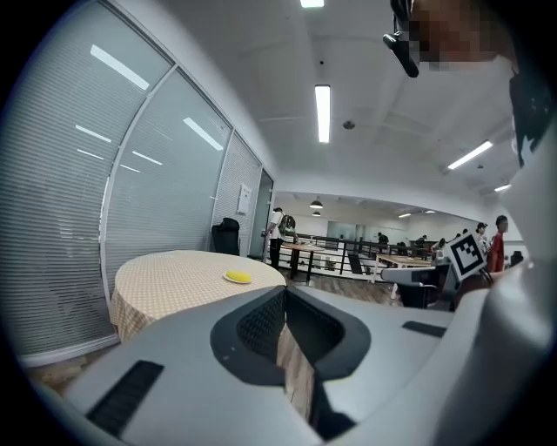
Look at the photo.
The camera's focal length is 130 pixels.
The distance between the lens and pixel (226,212) is 1.8 metres.
The distance of pixel (294,188) from pixel (223,157) is about 2.2 metres.
The Euclidean distance from pixel (275,111) to pixel (172,247) measures 2.8 metres.
The 3D distance between pixel (383,138) and pixel (211,247) comes to 3.9 metres.
